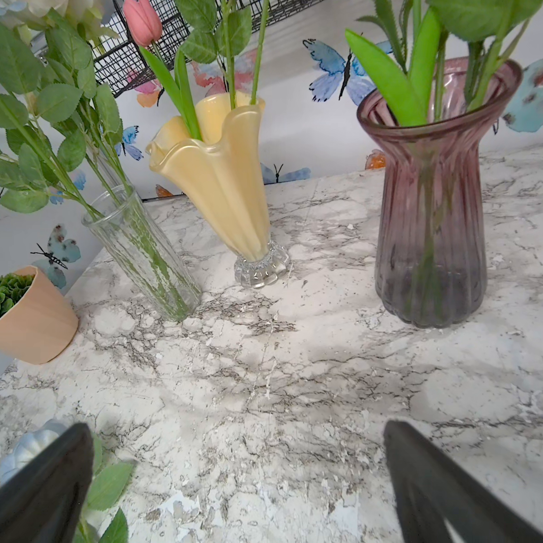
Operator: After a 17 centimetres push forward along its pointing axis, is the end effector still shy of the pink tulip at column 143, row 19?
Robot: yes
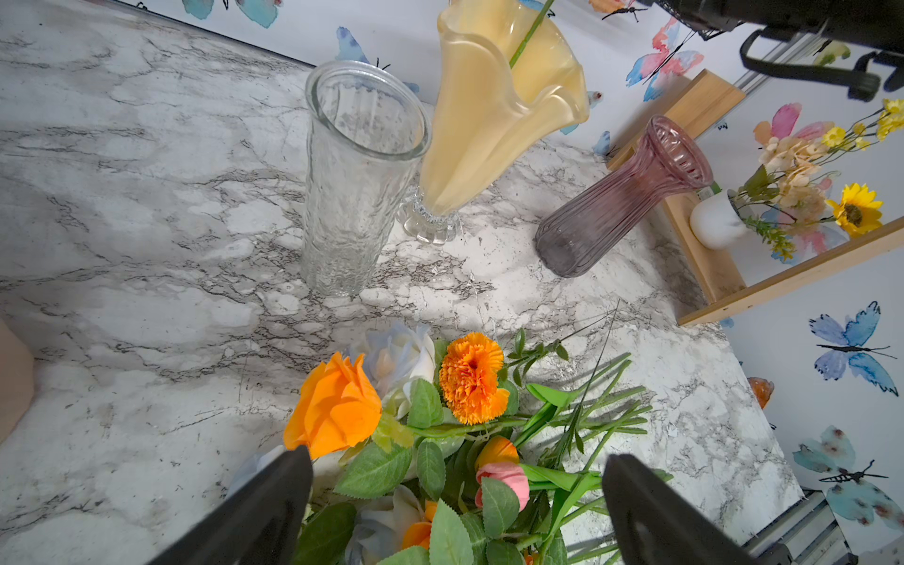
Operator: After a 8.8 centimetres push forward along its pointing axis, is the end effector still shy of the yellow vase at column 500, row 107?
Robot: yes
